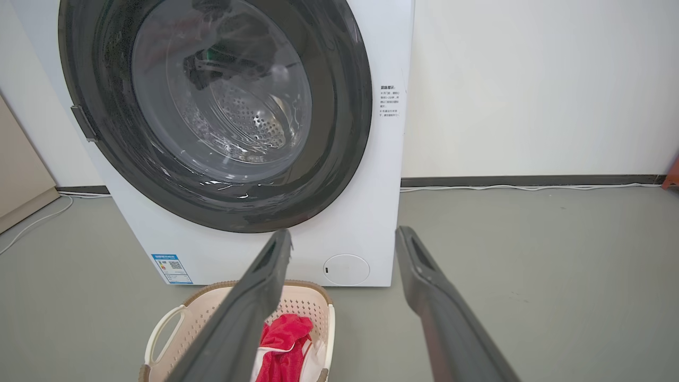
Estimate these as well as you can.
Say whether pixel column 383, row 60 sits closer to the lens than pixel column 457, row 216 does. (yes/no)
yes
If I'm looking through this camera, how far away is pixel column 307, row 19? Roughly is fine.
341 millimetres
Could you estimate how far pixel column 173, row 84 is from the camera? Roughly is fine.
445 millimetres
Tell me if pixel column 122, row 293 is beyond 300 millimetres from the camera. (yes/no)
yes
